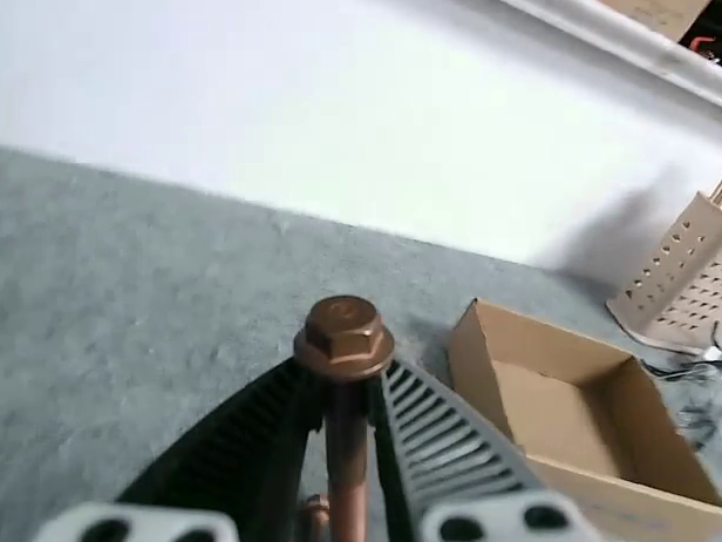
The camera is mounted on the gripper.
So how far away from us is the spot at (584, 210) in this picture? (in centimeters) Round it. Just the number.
60
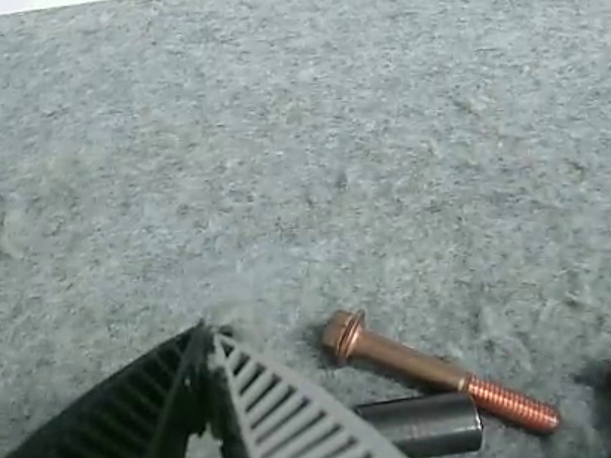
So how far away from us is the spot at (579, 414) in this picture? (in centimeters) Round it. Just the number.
21
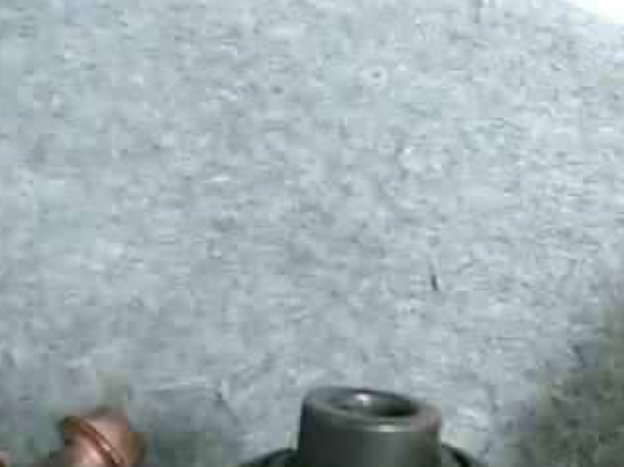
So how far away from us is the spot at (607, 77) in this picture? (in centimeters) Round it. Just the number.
37
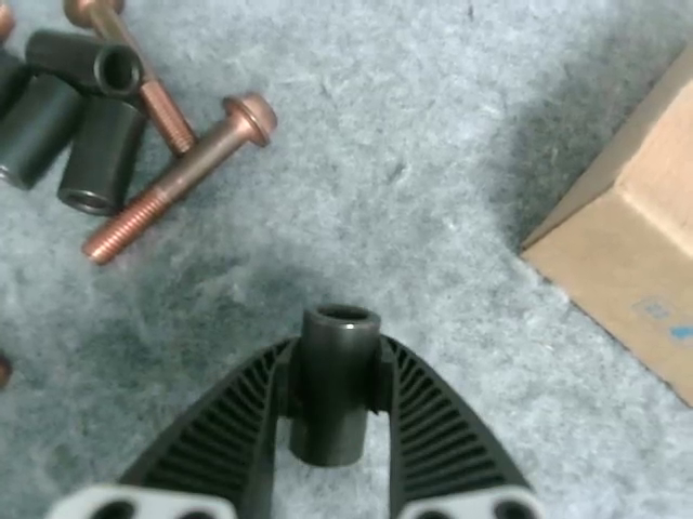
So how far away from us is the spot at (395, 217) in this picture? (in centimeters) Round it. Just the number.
17
